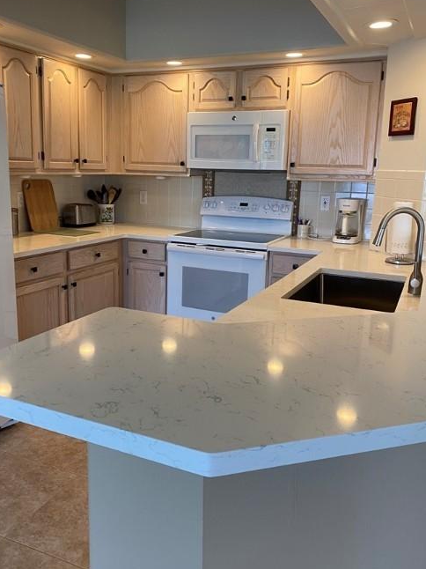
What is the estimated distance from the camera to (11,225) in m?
2.36

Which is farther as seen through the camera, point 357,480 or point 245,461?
point 357,480

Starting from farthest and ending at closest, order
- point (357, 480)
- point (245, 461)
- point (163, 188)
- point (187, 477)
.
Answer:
point (163, 188)
point (357, 480)
point (187, 477)
point (245, 461)

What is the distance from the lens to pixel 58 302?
9.96ft

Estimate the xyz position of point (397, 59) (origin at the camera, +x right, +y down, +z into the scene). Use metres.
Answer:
(1.06, -1.29, 2.77)

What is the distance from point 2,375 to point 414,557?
3.29 feet

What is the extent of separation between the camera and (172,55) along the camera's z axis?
3.28m

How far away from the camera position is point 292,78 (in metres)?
3.20

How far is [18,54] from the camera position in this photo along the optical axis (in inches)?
112

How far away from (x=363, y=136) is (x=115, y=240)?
1830mm

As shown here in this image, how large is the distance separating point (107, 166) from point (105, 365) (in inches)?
122

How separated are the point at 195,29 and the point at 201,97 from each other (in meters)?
0.44

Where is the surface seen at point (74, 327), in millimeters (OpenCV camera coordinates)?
(-327, 100, 1142)

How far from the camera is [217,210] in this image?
12.4 feet

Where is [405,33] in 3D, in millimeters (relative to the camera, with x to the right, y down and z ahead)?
(1017, -1325, 2549)

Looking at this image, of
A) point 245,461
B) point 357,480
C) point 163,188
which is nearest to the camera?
point 245,461

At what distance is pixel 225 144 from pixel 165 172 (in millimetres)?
536

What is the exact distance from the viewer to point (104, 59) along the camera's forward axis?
3332mm

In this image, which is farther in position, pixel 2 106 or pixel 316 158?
pixel 316 158

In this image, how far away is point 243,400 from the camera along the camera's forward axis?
0.78 metres

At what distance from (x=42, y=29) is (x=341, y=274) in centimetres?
215

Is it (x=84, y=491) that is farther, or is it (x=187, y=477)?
(x=84, y=491)

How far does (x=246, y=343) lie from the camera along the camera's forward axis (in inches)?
41.4
